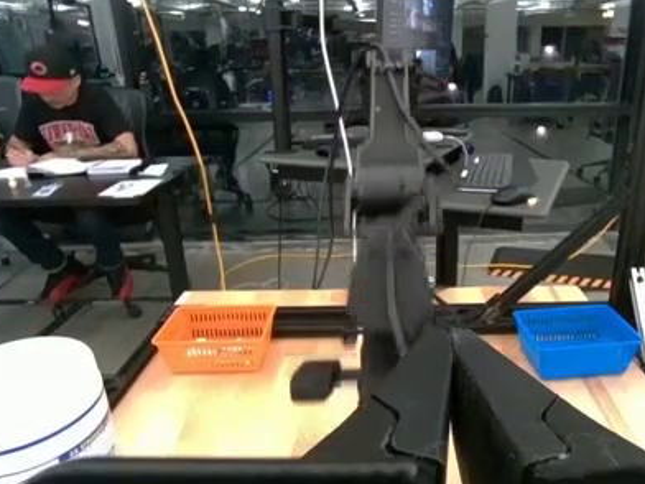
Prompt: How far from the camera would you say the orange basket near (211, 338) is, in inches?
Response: 32.0 inches

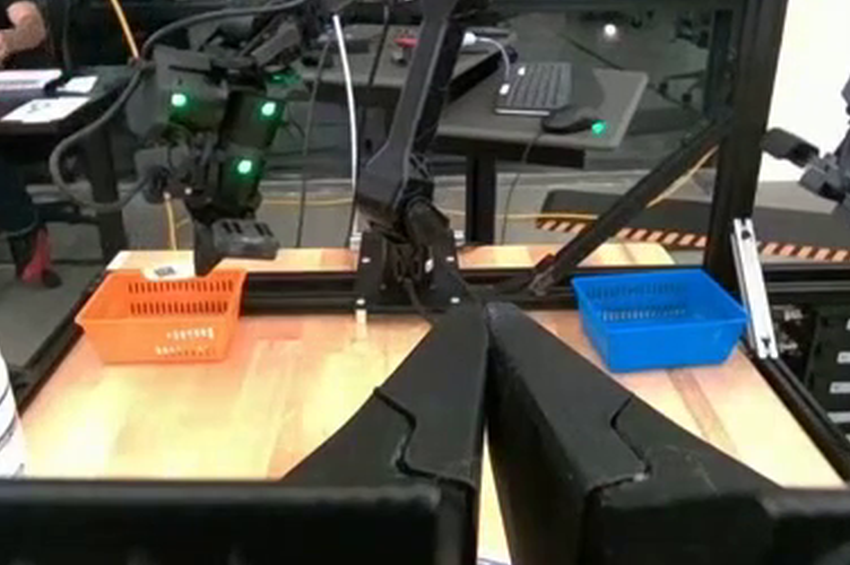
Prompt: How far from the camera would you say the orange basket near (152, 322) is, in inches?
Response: 28.7 inches

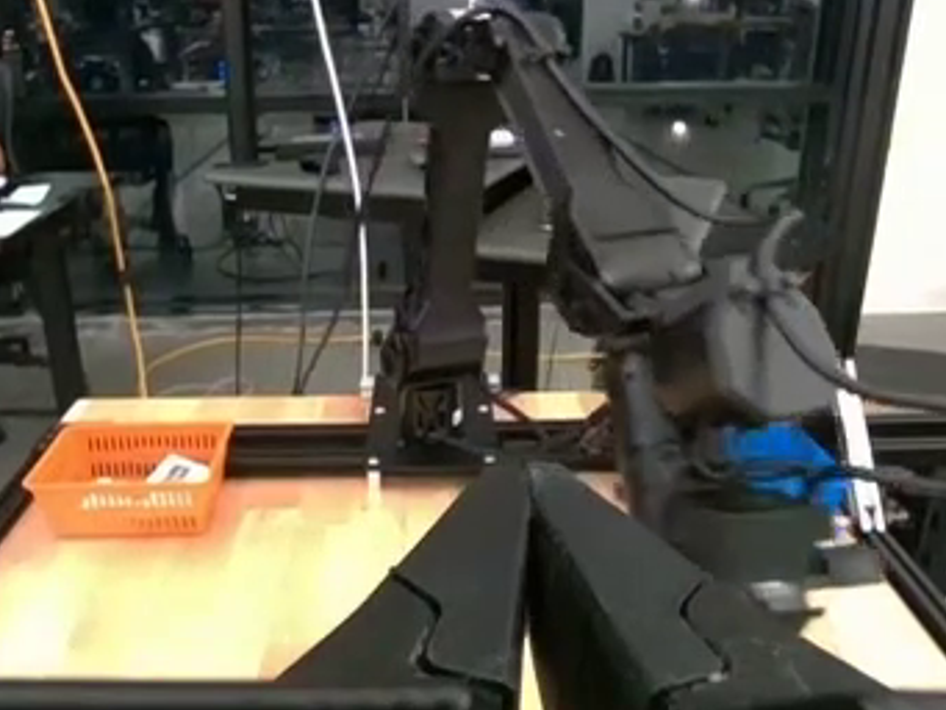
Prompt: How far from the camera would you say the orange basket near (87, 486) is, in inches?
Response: 28.9 inches

